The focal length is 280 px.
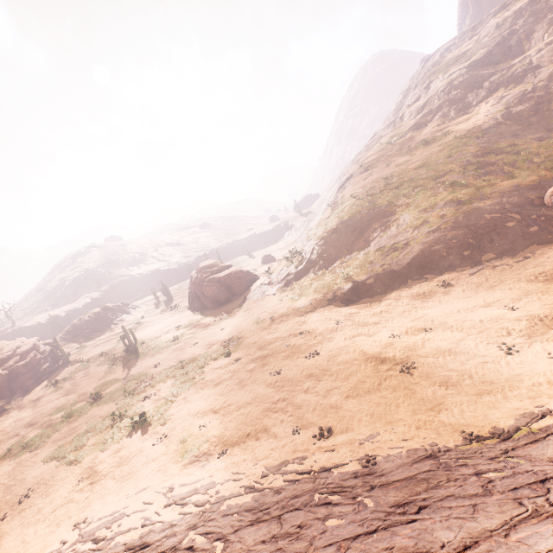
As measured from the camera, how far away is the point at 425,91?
4394cm

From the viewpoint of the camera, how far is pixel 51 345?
117 ft

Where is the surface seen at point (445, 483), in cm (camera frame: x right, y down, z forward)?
(322, 395, 528)

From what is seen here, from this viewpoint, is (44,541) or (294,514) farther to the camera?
(44,541)

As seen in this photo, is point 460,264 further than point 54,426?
No

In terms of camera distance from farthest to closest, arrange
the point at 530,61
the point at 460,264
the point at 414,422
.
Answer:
1. the point at 530,61
2. the point at 460,264
3. the point at 414,422

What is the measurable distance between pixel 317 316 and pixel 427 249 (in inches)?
335

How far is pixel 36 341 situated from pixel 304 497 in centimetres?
3928

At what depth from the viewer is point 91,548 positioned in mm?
7414

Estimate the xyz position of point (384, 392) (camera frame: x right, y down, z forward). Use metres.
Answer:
(4.12, 4.46, 10.60)

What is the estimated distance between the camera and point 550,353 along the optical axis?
31.1 ft

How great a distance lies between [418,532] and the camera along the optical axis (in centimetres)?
383

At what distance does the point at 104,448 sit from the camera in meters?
13.7

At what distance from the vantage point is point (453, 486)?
506 cm

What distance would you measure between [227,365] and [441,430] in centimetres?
1236

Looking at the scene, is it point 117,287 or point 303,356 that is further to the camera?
point 117,287

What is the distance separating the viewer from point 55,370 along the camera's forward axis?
31969 millimetres

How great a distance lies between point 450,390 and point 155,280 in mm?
72461

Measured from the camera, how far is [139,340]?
99.1 ft

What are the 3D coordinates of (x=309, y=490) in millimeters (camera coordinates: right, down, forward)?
(809, 5203, 6727)

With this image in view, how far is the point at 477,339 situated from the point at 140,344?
28.6 metres

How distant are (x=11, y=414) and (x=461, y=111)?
56.8 meters

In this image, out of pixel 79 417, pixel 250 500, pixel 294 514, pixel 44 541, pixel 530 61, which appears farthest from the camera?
pixel 530 61
